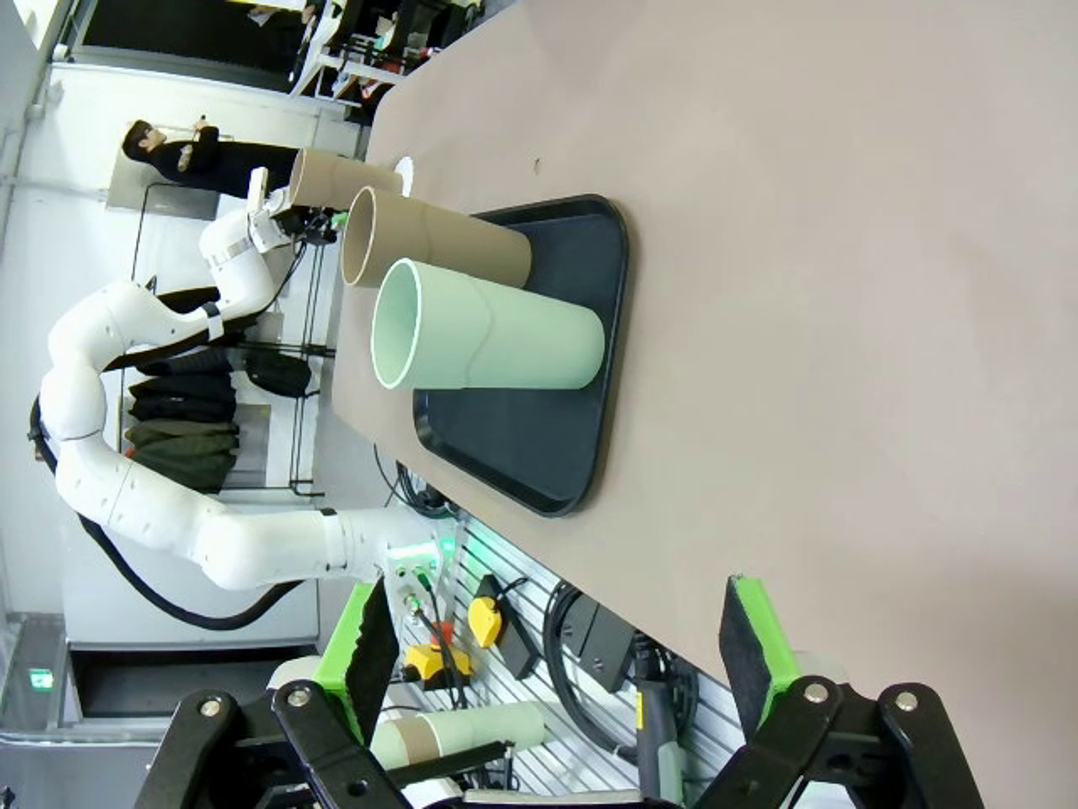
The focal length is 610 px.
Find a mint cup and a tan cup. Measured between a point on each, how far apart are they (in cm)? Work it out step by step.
Mint cup: pixel (450, 329), depth ≈ 37.7 cm
Tan cup: pixel (391, 226), depth ≈ 45.9 cm
Difference in the image plane ≈ 11.5 cm
Depth difference = 45.9 - 37.7 = 8.2 cm
Total distance = sqrt(difference in the image plane^2 + depth difference^2) = sqrt(11.5^2 + 8.2^2) = 14.1 cm
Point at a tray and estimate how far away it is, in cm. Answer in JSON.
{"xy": [529, 442], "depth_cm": 54.5}
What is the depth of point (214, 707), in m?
0.089
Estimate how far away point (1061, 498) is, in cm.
20.1
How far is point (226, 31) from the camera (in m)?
3.124
